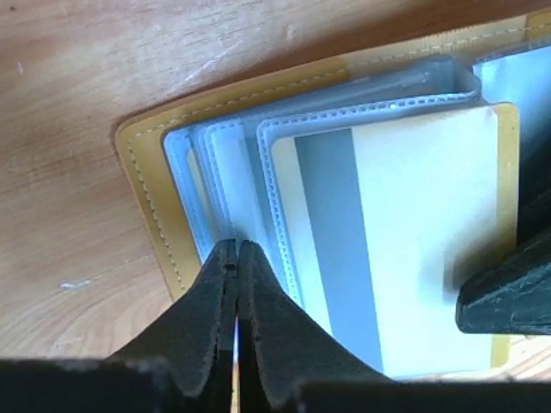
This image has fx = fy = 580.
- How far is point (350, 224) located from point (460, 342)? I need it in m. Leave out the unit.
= 0.047
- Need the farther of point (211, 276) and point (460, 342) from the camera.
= point (460, 342)
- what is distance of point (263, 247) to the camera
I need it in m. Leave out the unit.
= 0.148
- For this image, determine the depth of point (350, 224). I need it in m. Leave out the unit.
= 0.141
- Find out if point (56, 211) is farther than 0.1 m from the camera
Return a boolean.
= True
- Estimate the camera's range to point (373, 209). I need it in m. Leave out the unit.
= 0.138
